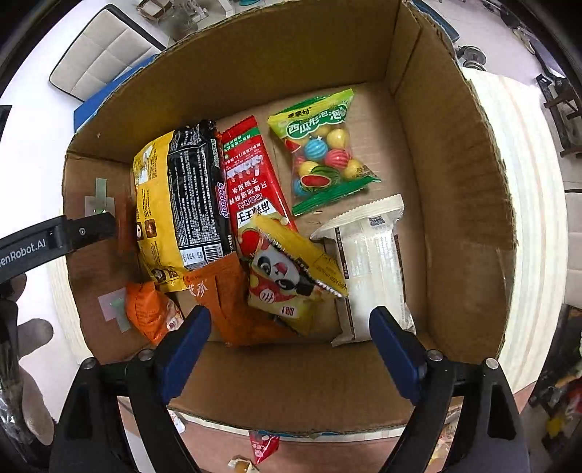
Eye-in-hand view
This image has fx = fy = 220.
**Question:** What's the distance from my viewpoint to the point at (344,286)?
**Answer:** Approximately 15.2 cm.

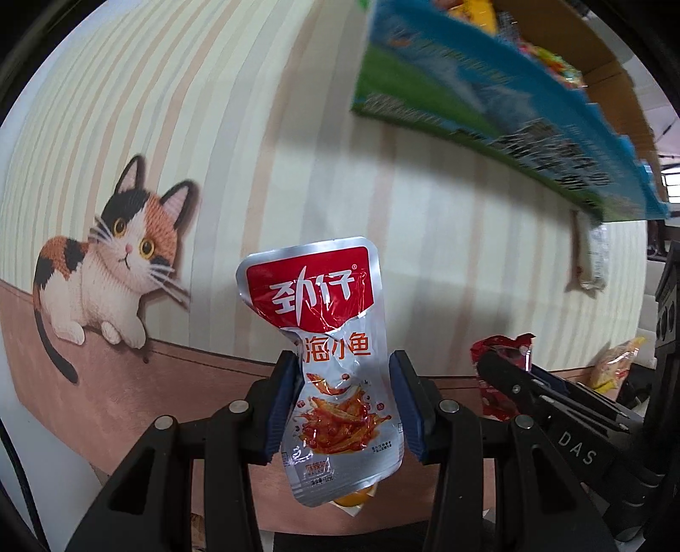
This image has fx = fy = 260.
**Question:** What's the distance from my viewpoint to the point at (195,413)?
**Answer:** Approximately 18.2 cm.

